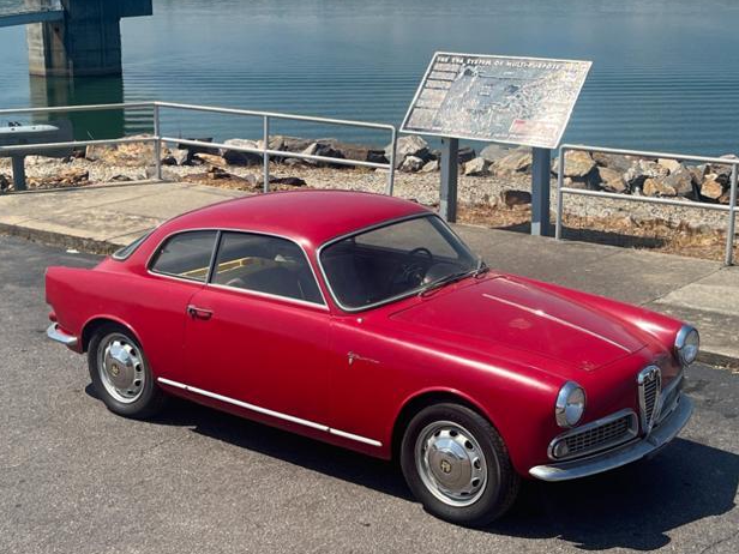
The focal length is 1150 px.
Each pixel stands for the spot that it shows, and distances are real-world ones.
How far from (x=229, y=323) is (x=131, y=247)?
1150 mm

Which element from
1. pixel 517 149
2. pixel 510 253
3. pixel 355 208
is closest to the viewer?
pixel 355 208

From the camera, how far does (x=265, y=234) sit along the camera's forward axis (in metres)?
6.29

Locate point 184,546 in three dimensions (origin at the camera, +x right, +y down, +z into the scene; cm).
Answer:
(-86, 125, 533)

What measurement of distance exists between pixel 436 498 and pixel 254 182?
10794 millimetres

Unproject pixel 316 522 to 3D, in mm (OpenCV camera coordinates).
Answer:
(-258, 1184, 5556)

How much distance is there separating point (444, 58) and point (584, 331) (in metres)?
7.29

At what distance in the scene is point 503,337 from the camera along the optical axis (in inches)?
221

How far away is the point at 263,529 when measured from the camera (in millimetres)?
5483

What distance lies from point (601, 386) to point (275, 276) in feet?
6.24

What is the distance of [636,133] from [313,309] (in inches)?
1198

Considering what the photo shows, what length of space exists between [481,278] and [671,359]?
1.13m

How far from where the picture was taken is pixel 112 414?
7.03 meters

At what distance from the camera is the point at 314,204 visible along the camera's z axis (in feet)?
21.6

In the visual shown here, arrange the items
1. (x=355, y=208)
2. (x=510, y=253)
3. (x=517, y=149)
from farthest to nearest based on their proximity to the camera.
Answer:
(x=517, y=149) > (x=510, y=253) > (x=355, y=208)

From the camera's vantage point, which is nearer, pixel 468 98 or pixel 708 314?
pixel 708 314

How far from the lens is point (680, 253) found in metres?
11.7

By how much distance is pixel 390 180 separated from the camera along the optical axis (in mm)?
12316

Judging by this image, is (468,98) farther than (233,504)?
Yes

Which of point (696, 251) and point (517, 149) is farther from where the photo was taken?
point (517, 149)

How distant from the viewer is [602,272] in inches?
404

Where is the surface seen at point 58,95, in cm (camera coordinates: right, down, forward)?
(-1552, -906, 5738)

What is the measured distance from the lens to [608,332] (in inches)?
230
